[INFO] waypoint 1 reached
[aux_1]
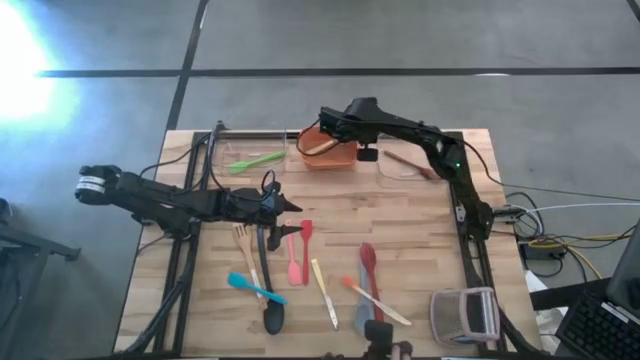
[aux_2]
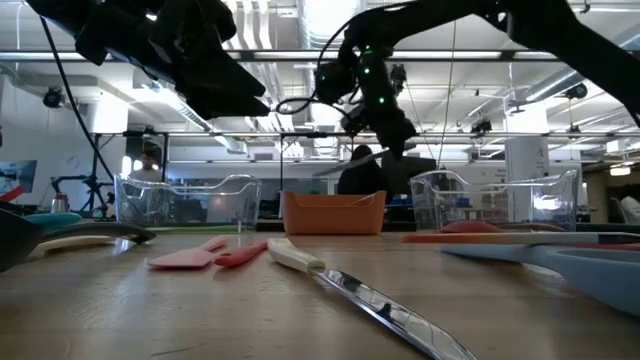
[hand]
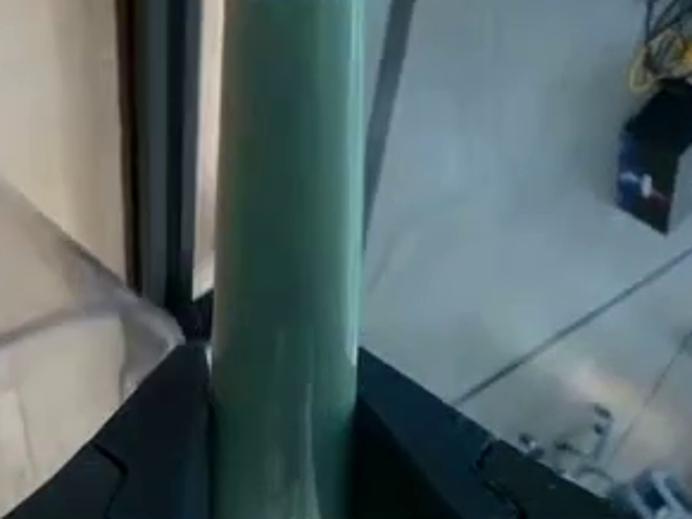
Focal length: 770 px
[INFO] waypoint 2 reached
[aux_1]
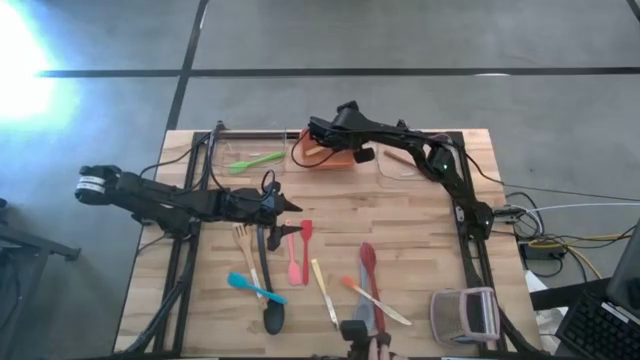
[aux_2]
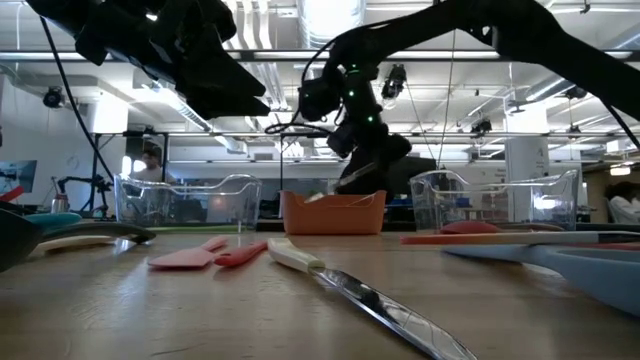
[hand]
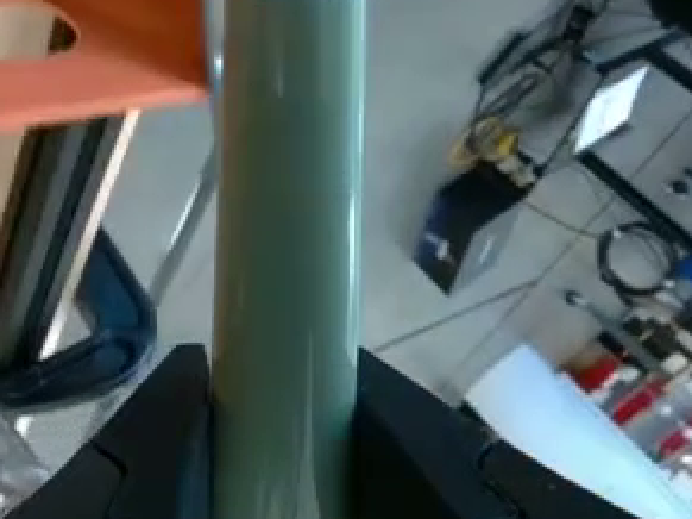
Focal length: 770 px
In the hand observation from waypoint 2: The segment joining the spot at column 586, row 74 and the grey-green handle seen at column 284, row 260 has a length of 10.0 ft.
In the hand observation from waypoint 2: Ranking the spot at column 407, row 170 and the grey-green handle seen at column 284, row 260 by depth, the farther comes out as the spot at column 407, row 170.
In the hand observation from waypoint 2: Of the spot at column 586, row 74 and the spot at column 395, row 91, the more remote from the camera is the spot at column 586, row 74.
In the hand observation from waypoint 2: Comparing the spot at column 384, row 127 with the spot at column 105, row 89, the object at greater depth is the spot at column 384, row 127.
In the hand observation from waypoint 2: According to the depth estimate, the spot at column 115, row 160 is 0.8 ft from the camera.
